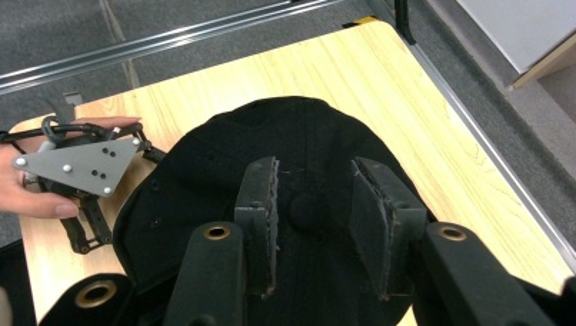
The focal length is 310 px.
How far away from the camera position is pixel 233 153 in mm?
159

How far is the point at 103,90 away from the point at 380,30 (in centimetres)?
105.7

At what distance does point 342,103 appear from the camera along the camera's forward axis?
466 mm

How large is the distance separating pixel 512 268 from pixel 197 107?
0.464 m

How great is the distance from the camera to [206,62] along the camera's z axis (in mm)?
1242

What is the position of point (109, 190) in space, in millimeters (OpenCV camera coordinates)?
(-154, 24, 266)

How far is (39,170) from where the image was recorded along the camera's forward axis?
0.234 m

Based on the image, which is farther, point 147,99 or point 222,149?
point 147,99

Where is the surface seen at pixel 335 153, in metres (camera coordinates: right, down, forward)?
(0.024, -0.005, 0.157)

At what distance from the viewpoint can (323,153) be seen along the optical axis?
5.91 inches

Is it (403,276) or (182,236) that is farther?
(182,236)

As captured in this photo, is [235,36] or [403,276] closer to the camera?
[403,276]

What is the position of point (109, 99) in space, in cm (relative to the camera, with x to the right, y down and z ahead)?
(-25.0, -8.9, 43.3)

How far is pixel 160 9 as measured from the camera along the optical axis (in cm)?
130.5

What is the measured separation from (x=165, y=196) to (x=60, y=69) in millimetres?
1280

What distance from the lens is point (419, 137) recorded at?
17.95 inches

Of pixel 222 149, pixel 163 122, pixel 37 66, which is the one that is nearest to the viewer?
pixel 222 149

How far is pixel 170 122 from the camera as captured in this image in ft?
1.395

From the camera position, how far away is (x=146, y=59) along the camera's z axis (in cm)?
121.9

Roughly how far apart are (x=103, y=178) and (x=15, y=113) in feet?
3.833

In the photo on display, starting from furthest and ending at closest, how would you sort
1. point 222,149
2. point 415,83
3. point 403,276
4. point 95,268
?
point 415,83
point 95,268
point 222,149
point 403,276

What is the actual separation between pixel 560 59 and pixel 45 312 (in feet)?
5.490

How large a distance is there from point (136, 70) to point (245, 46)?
0.438 m
